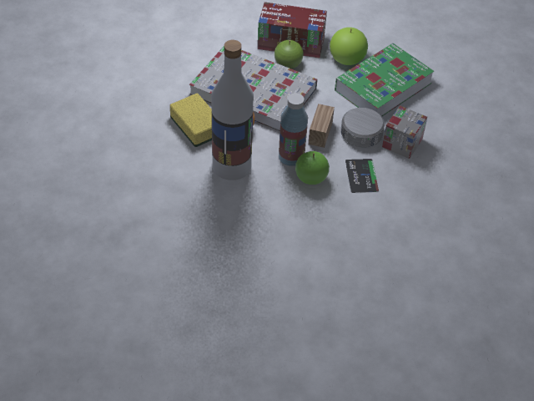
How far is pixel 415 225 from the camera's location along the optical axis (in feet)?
5.855

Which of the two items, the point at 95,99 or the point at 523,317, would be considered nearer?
the point at 523,317

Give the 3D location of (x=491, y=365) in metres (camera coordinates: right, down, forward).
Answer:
(0.371, 0.273, 1.595)

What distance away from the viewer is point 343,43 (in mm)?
2016

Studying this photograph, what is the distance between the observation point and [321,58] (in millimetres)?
2081

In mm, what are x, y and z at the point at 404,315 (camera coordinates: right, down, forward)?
(236, 197, 1654)

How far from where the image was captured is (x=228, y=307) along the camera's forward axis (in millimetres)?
1653

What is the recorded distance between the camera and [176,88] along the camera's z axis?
2.006m

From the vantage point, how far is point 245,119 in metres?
1.734

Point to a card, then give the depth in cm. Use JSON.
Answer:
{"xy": [361, 175], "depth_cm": 186.1}

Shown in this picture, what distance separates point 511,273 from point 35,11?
118.6 centimetres

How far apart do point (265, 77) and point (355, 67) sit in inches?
7.44

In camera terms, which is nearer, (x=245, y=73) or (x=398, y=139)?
(x=398, y=139)

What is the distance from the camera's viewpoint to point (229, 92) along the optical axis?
5.539 feet

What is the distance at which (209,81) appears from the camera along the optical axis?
1.982 meters

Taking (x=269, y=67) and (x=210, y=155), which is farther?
(x=269, y=67)

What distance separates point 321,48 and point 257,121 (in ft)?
0.865

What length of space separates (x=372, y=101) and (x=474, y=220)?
329 millimetres
